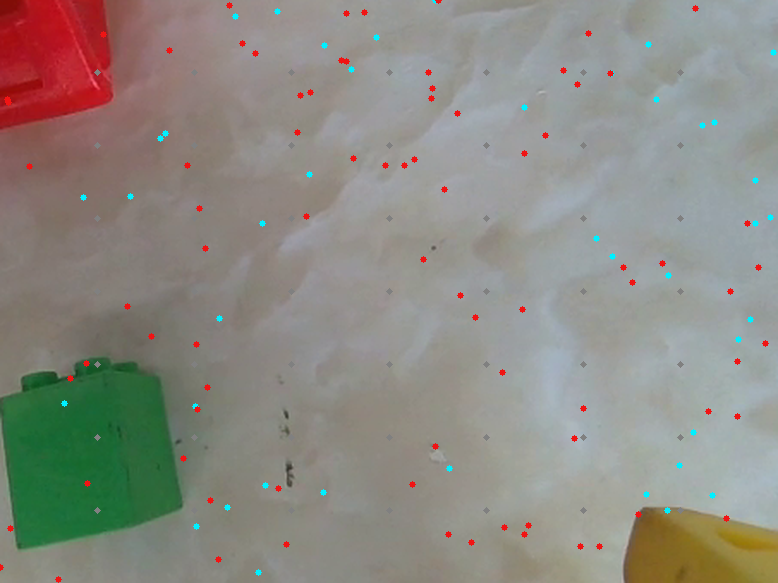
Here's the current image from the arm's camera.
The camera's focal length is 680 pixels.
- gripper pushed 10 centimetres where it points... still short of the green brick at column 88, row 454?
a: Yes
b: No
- b
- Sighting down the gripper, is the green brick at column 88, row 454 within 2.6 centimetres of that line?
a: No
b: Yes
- a
